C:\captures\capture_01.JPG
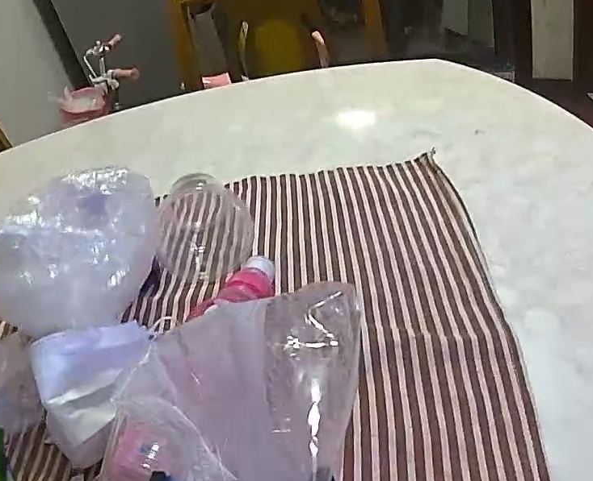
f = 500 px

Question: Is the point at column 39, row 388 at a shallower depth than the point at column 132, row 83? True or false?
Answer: True.

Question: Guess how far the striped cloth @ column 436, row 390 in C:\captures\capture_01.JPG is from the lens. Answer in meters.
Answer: 0.262m.

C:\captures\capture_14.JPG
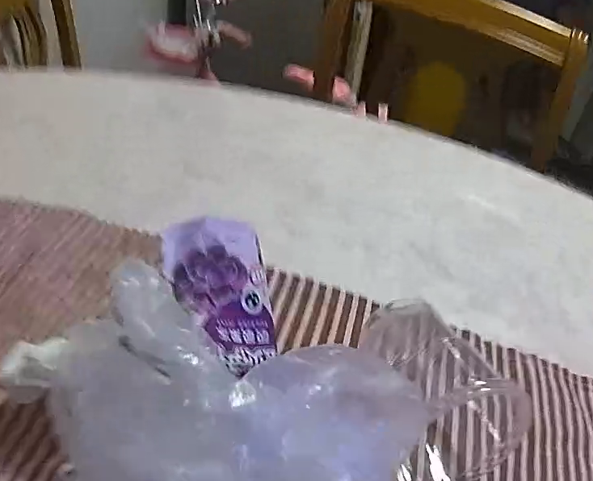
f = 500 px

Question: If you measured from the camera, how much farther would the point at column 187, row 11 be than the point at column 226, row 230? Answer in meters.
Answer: 1.392m.

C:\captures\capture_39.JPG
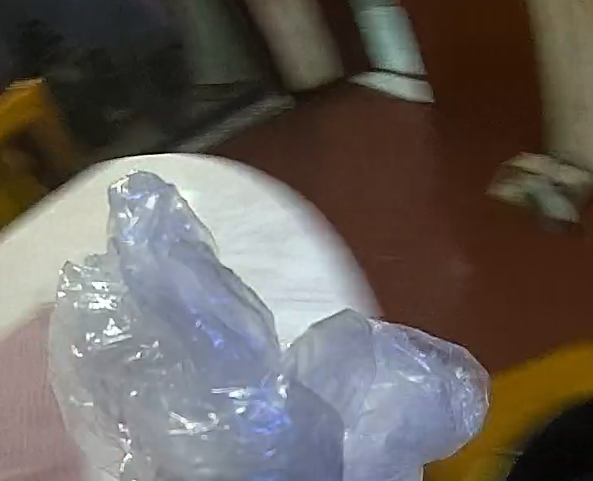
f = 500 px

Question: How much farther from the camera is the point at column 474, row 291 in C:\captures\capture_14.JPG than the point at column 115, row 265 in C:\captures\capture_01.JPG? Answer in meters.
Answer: 0.086m.

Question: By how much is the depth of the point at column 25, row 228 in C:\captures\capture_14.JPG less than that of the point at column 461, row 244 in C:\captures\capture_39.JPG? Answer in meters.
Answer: 1.120m.

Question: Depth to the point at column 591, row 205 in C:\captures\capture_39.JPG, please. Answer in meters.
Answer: 1.395m.

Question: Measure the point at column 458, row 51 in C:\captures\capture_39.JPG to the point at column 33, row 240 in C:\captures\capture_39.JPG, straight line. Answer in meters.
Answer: 1.721m.

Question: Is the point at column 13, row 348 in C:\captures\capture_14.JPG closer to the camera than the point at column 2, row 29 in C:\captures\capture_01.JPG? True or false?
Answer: True.

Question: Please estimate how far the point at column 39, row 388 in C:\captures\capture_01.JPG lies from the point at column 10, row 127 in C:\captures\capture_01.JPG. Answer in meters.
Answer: 1.512m.

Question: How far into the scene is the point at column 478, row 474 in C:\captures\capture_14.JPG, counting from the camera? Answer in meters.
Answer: 0.230m.

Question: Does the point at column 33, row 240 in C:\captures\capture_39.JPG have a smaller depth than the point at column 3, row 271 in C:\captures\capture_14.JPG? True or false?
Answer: False.

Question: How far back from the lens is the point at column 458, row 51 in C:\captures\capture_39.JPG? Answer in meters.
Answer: 1.799m.

